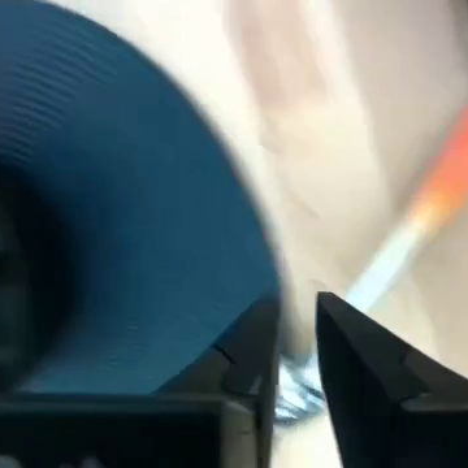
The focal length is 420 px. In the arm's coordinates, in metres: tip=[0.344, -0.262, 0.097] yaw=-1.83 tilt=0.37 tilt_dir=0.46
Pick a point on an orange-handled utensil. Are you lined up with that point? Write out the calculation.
Orange-handled utensil: at (437, 195)
Spot straight below the gripper: (319, 260)
Offset right in the image ≈ 0.056 m
Offset up in the image ≈ 0.032 m
Image right, in the arm's axes = (cos(yaw), sin(yaw)) = (cos(-1.83), sin(-1.83)) = (-0.256, -0.967)
Image up, in the arm's axes = (-sin(yaw), cos(yaw)) = (0.967, -0.256)
Move = offset right * image right + offset up * image up = 0.056 * (-0.256, -0.967) + 0.032 * (0.967, -0.256) = (0.017, -0.062) m
New position = tip + move = (0.344, -0.262) + (0.017, -0.062) = (0.361, -0.324) m
Distance to move = sqrt(0.017^2 + (-0.062)^2) = 0.064 m
Lined up (within 0.02 m)? 0.064 >= 0.02, so no
